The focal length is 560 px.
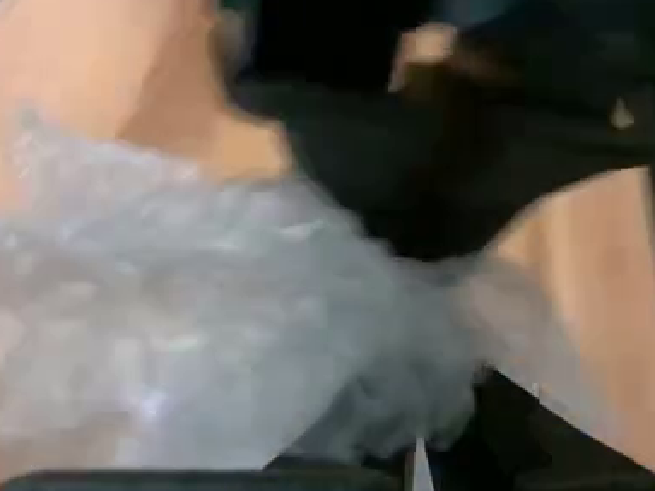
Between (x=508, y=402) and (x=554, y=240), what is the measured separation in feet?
0.862

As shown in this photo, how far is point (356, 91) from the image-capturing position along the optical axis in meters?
0.098

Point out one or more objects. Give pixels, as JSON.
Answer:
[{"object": "bubble wrap", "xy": [395, 408]}]

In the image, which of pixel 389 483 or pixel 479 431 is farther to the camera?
pixel 479 431

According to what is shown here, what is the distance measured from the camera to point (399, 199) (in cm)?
10.8

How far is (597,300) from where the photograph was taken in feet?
0.963

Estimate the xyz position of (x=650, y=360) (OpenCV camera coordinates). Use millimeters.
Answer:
(169, 60, 275)

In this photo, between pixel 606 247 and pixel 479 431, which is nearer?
pixel 479 431

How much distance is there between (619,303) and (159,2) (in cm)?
34.6

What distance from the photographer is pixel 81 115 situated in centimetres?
32.0

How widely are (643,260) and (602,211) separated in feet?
0.125

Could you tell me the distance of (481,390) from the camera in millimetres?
76

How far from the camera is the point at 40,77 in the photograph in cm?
33.2

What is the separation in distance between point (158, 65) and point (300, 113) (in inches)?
11.03

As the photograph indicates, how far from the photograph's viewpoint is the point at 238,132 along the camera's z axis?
0.326 meters

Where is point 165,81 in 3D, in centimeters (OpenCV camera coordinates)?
(-9.7, -9.8, 34.2)

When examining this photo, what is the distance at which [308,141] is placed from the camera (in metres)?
0.105
